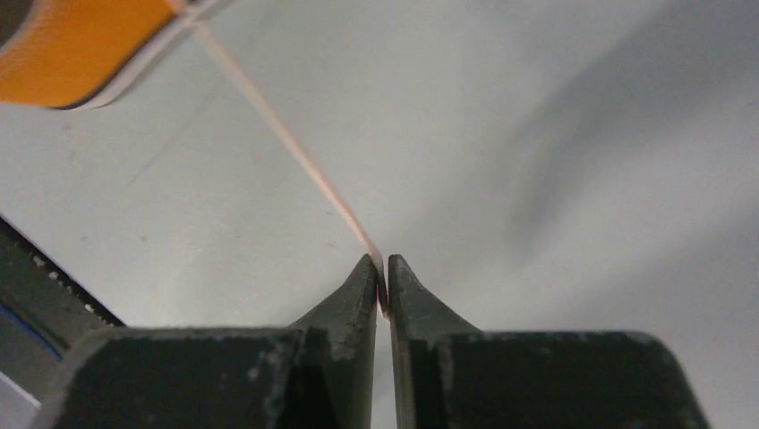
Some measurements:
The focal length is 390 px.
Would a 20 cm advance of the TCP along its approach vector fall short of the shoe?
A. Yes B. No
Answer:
B.
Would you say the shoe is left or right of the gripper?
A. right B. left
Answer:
B.
